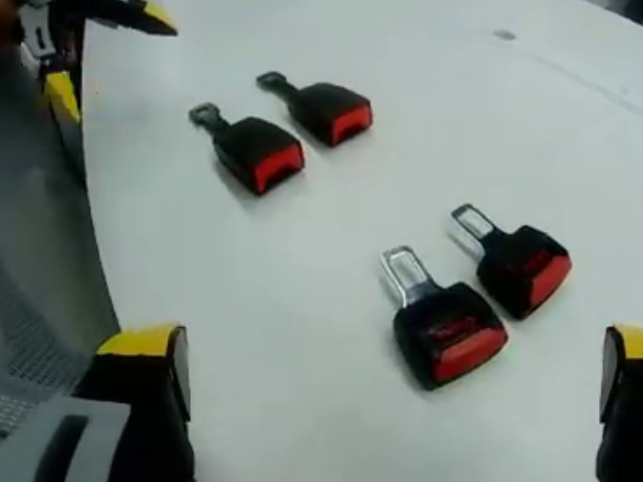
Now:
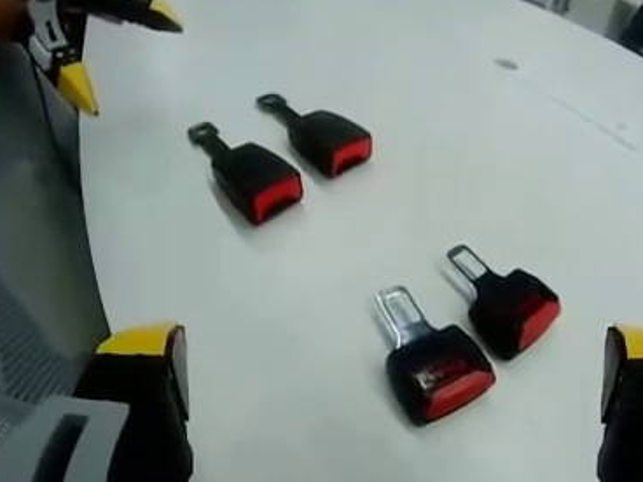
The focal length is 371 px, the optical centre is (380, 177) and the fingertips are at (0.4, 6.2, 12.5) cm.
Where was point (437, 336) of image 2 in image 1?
[445, 294]
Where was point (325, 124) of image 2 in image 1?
[325, 95]
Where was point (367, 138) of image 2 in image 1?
[367, 106]
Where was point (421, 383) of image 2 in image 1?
[430, 343]
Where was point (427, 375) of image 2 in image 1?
[436, 334]
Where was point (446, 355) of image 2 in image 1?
[454, 313]
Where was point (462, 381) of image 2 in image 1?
[472, 340]
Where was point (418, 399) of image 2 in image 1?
[428, 360]
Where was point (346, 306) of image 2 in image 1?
[352, 270]
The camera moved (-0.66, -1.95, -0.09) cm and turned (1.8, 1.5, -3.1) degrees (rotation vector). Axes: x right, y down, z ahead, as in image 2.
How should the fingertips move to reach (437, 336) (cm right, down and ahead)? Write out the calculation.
In image 1: (445, 294)
Lens distortion: too large to triangulate
Estimated depth ≈ 20.8 cm
Right of the camera ≈ 3.5 cm
Down from the camera ≈ 9.6 cm
From the fingertips = (right, down, depth) − fingertips = (3.5, 9.6, 20.8) − (0.4, 6.2, 12.5) = (3.1, 3.4, 8.3) cm
Between the fingers? no
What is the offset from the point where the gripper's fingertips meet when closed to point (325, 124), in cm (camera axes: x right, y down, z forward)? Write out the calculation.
In image 1: (325, 95)
Lens distortion: small
Without the rotation = (325, 95) rotated by (-1.8, -1.5, 3.1) degrees = (320, 104)
Disparity in y = 104 − 124 = -20 px
Pixels from centre = 104 − 177 = -73 px
Depth = (focal length × move down − pixels from centre × move ahead) / disparity = (371 × (-1.95) − (-73) × (-0.09)) / (-20) = (-723.45 − 6.57) / (-20) = -730.02 / (-20) = 36.5 cm
Right of the camera = (x − centre x) × depth / focal length = (325 − 380) × 36.5 / 371 = -5.4 cm
Down from the camera = (y − centre y) × depth / focal length = (124 − 177) × 36.5 / 371 = -5.2 cm
From the fingertips = (right, down, depth) − fingertips = (-5.4, -5.2, 36.5) − (0.4, 6.2, 12.5) = (-5.8, -11.4, 24.0) cm
Between the fingers? no
